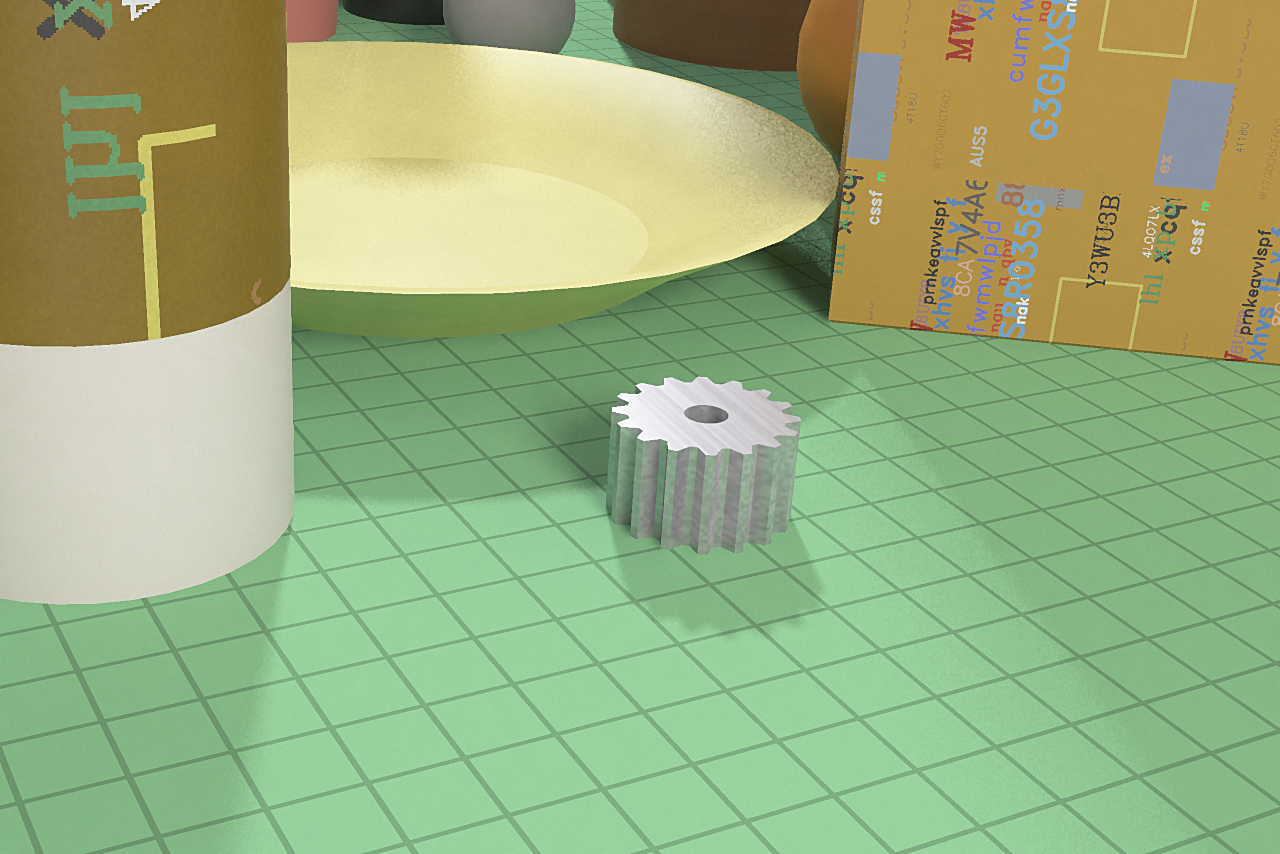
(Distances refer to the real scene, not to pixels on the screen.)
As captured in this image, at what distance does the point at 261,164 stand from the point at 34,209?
0.03 m

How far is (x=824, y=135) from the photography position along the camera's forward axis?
0.46 meters

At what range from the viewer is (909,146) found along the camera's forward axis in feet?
1.20

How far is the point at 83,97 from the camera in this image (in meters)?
0.23

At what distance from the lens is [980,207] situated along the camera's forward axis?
36.9 cm

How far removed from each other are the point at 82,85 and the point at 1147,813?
0.16 m

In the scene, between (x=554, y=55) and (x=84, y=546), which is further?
(x=554, y=55)

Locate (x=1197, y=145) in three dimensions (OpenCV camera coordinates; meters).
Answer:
(0.109, -0.055, 0.359)

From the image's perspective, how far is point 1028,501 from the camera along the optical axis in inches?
12.30

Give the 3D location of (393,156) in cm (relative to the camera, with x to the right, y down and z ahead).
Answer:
(-6.2, -6.8, 45.7)

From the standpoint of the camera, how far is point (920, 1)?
0.35 meters

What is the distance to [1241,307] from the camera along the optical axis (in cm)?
37.2

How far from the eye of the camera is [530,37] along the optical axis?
53.5cm

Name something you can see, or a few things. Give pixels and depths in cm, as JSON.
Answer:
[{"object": "gear", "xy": [702, 464], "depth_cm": 28.2}]

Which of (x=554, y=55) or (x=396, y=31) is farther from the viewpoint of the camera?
(x=396, y=31)

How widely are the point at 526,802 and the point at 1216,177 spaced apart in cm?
20.9

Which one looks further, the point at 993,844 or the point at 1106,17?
the point at 1106,17

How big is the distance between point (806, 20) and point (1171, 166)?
0.13 m
